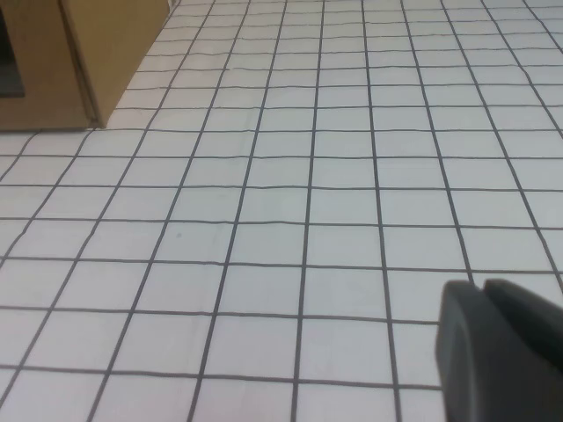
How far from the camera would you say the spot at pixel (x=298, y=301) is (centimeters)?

About 30.2 centimeters.

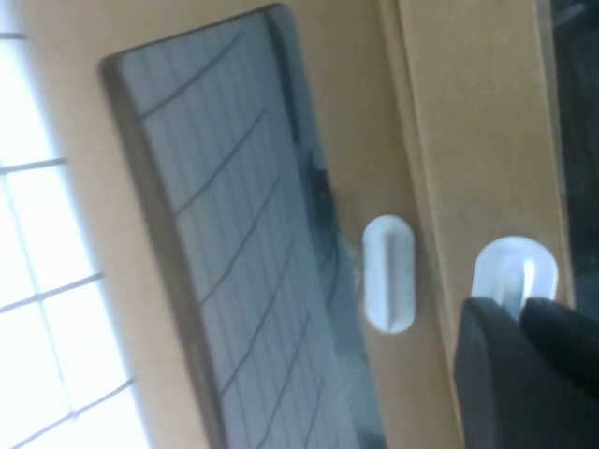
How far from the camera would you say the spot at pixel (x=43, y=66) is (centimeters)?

About 22.1 centimeters.

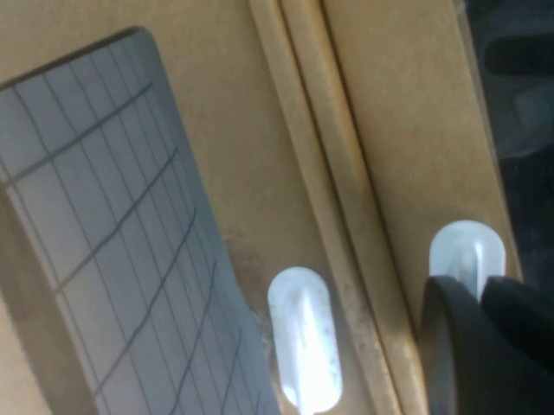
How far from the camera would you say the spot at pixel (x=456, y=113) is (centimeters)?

About 11.9 centimeters.

